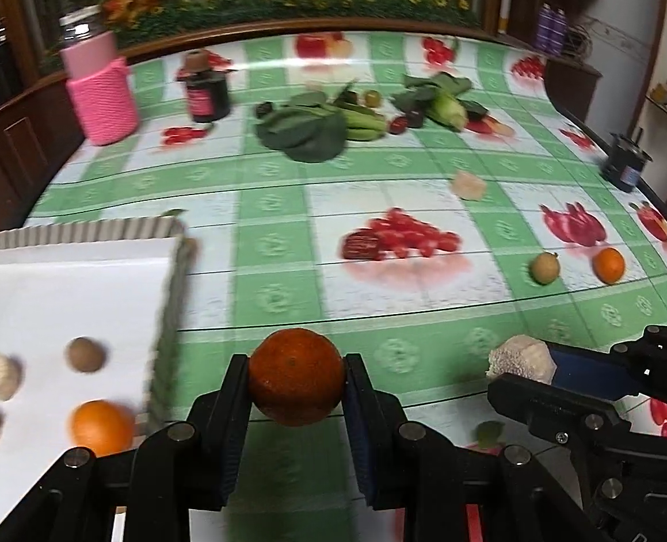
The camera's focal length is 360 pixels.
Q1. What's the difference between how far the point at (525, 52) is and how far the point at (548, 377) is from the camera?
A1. around 365mm

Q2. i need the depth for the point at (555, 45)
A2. around 1037mm

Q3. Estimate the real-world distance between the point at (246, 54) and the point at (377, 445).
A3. around 561mm

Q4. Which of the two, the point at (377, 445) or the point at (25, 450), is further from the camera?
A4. the point at (25, 450)

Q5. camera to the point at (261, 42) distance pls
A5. around 459mm

